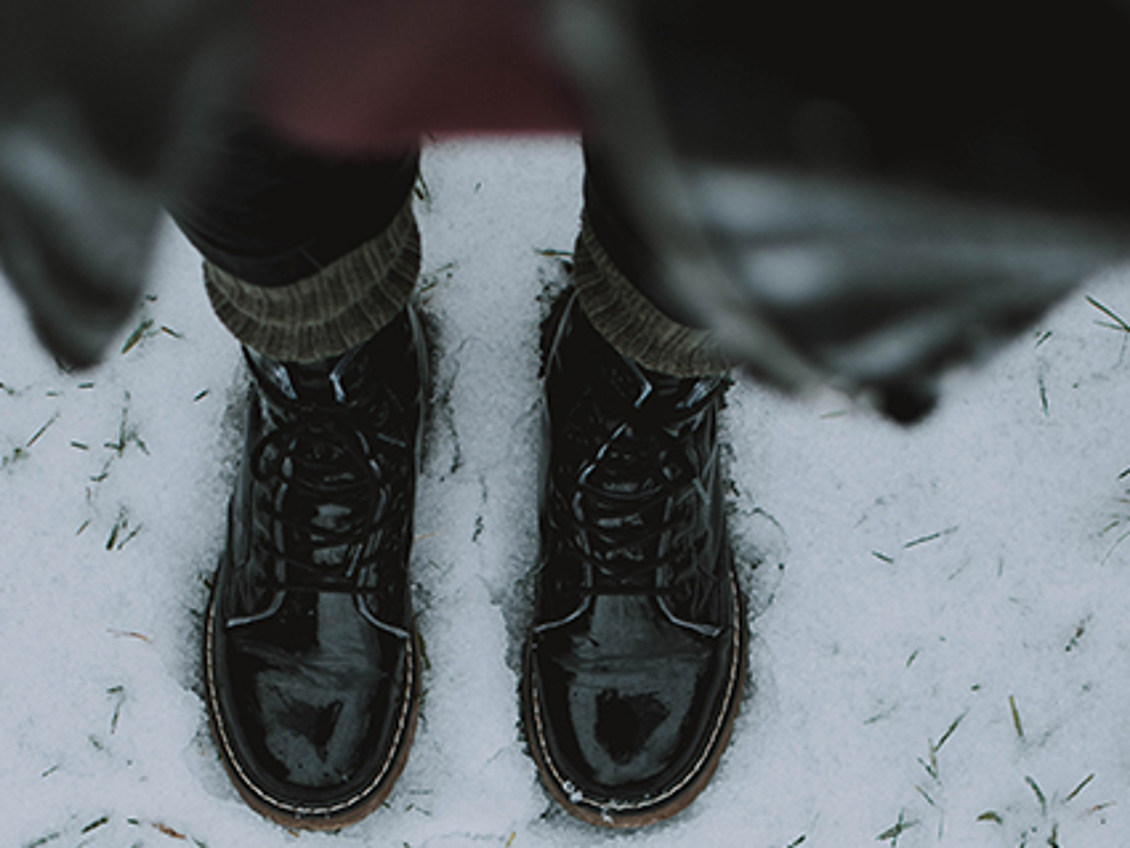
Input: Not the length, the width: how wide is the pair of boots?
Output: About 26.8 centimetres, judging by the image.
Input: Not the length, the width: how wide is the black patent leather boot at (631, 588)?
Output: About 10.1 centimetres, judging by the image.
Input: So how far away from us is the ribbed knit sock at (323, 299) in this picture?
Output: Roughly 56.4 centimetres from the viewpoint.
